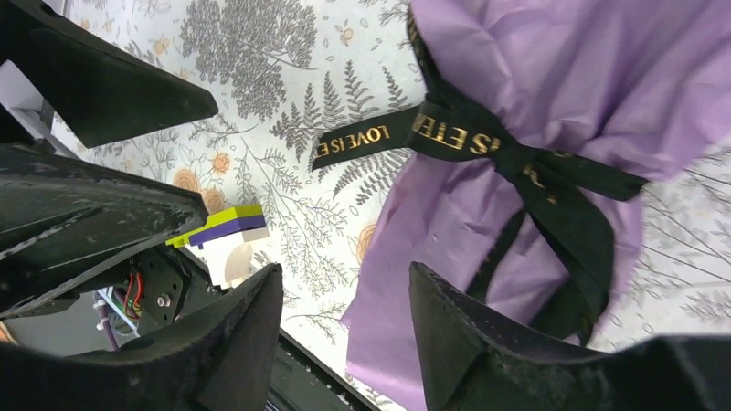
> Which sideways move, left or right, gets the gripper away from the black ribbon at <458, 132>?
left
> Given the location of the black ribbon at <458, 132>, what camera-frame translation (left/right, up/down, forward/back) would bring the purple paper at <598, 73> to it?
left: 2.3 inches, down: 1.0 inches, forward: 0.4 inches
